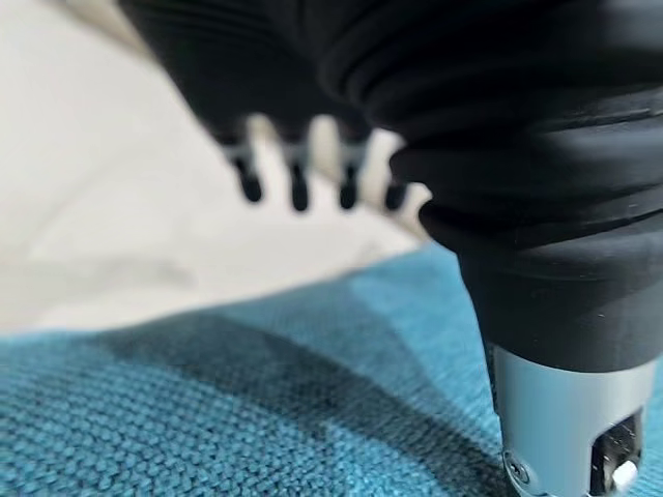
Please report the distance between the lens and the surface at <537, 373>. Don't use digits. Three inches.
From the camera, how far is the surface at <237, 57>? Don't use digits. Four inches.
How far from the camera would you say the surface at <444, 460> is? Don't use digits. Five inches.
Please report the distance between the lens and the surface at <62, 337>. Don't use digits. Five inches.
Say the depth of the surface at <520, 426>. Don't use digits. Four inches.
Please determine how far apart the surface at <537, 373> and the surface at <444, 460> are. Don't use digits. Two inches.
How far are the surface at <458, 127> and the surface at <62, 337> from each other? Don't use digits. Six inches.
